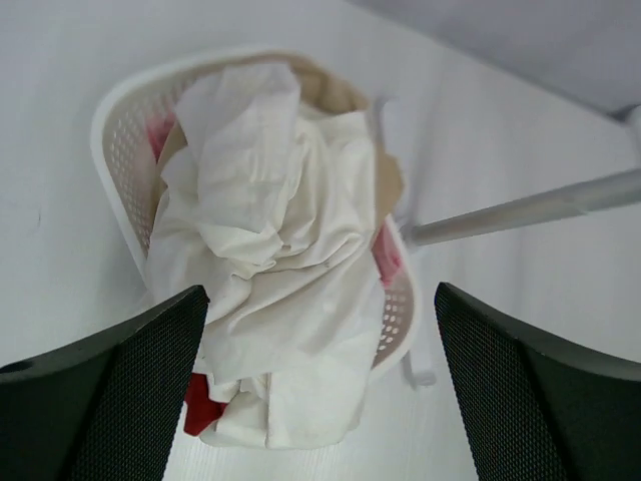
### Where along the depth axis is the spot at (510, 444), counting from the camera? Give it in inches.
3.5 in

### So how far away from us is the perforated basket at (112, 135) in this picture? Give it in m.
0.360 m

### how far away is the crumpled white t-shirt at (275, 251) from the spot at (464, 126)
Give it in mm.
396 mm

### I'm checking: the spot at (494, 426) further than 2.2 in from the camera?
yep

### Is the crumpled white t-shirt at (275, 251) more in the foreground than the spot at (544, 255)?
yep

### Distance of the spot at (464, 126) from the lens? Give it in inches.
22.2 in

